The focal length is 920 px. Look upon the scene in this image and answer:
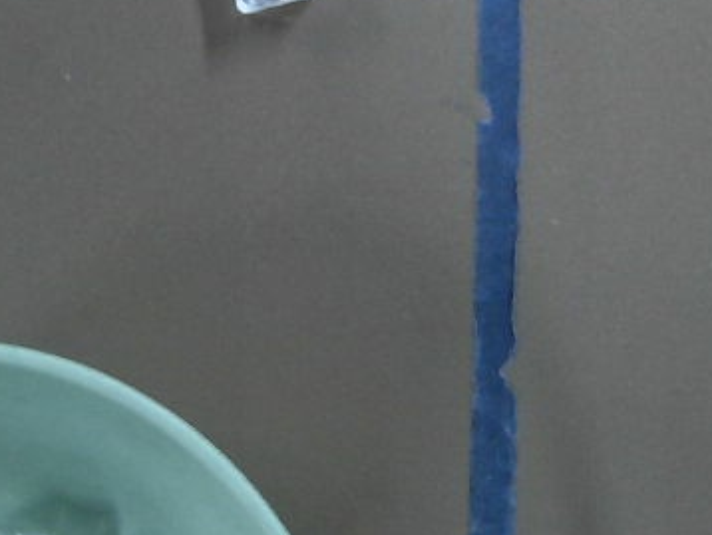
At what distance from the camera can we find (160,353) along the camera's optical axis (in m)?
0.201

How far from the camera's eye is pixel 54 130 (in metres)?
0.202

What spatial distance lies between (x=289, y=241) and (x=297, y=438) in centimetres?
4.3

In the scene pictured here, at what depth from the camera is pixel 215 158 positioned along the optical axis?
0.672ft

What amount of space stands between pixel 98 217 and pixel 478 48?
3.71 inches

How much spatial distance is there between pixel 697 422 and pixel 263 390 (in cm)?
9.5

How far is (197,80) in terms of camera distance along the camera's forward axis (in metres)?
0.206

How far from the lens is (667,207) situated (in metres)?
0.213

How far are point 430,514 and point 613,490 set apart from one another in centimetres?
4.0

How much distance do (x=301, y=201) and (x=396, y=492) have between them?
0.067 meters

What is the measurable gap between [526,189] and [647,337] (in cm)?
4.2

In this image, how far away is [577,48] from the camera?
0.213 m

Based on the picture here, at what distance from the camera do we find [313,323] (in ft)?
0.670

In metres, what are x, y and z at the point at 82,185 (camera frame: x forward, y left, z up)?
(0.202, 0.061, 0.018)

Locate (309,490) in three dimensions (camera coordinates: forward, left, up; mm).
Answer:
(202, 10, -48)

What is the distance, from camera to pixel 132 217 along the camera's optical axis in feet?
0.664

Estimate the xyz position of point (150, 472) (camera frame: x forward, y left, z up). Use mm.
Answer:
(183, 41, -41)

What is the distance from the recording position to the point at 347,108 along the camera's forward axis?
20.8 cm
